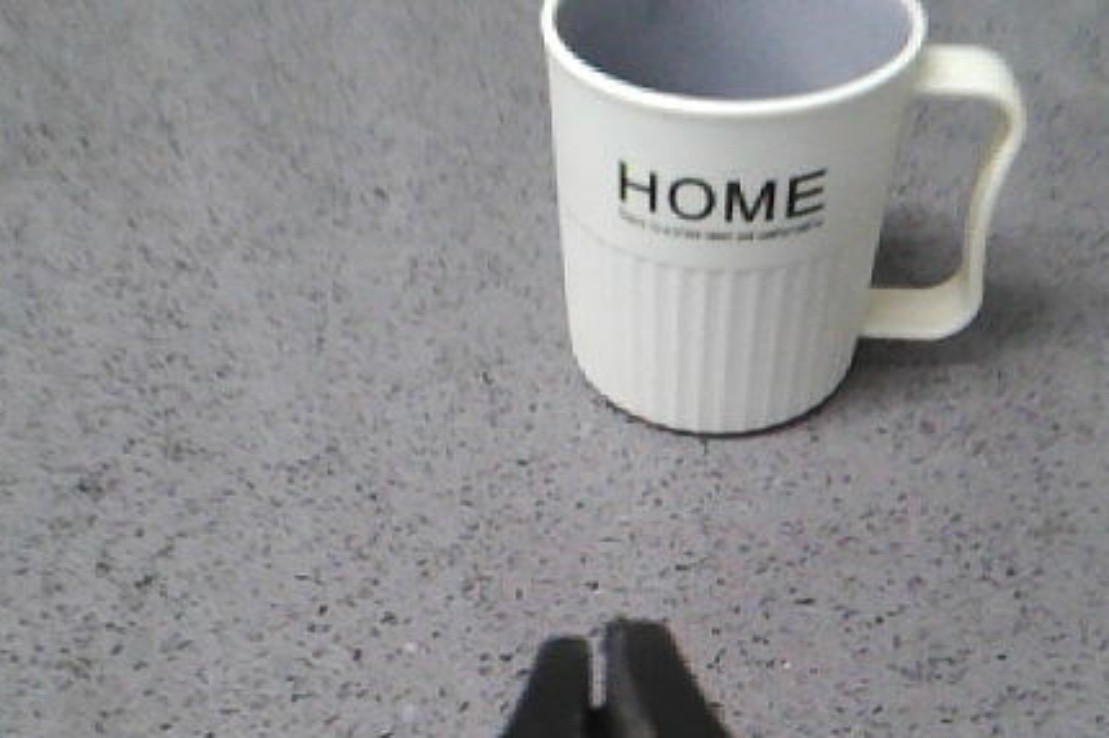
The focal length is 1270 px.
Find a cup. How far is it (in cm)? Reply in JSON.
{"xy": [736, 70], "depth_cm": 32.4}
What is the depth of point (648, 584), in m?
0.281
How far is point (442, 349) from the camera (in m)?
0.338
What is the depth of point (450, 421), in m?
0.319
